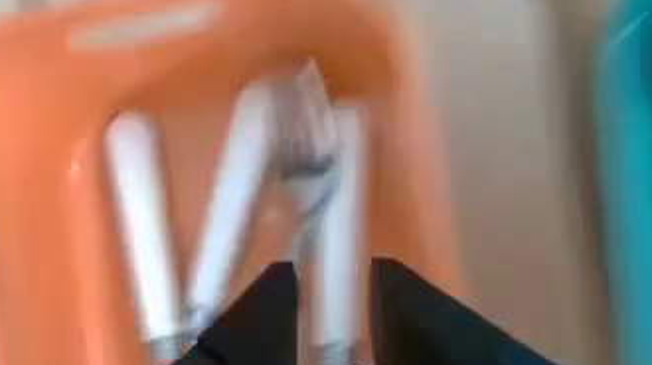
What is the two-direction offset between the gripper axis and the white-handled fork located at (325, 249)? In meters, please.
right 0.007 m; down 0.048 m

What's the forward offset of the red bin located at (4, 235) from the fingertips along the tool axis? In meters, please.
approx. 0.096 m

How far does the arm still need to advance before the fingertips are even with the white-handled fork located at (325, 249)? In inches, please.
approx. 4.3 in

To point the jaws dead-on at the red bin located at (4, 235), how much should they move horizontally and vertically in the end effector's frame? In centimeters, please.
left 10.0 cm; down 3.7 cm

